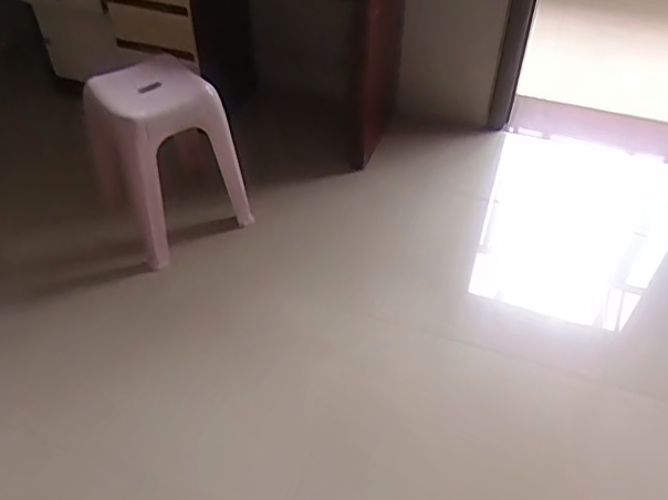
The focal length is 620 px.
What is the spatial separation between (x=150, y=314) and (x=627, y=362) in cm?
125.2

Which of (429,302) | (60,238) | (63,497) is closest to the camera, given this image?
(63,497)

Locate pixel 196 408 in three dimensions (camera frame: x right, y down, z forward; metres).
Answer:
(-0.389, 0.449, 1.754)

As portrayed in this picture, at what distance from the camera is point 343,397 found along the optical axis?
1743 millimetres

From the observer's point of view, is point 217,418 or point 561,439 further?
point 217,418

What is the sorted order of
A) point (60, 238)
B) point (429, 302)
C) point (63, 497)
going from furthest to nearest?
point (429, 302) → point (60, 238) → point (63, 497)

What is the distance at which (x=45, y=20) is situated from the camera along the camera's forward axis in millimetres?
2082

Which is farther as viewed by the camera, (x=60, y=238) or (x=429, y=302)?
(x=429, y=302)

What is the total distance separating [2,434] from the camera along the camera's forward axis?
1.52m

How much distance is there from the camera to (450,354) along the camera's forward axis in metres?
1.61

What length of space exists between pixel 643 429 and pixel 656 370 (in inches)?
6.12

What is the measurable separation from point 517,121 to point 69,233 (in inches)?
71.79

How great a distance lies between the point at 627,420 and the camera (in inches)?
60.94

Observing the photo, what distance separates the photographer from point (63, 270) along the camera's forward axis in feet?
6.17

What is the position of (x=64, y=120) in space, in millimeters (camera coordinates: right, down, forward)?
(-952, -459, 2191)

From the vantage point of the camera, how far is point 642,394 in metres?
1.48

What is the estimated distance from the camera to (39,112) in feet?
6.91

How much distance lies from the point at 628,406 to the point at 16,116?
1999 mm

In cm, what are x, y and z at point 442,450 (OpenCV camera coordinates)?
(29.9, 55.1, 170.1)

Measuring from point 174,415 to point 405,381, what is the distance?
64.5cm

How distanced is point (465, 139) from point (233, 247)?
93.3 centimetres

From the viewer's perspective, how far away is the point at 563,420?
5.240 ft

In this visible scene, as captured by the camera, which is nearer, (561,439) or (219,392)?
(561,439)
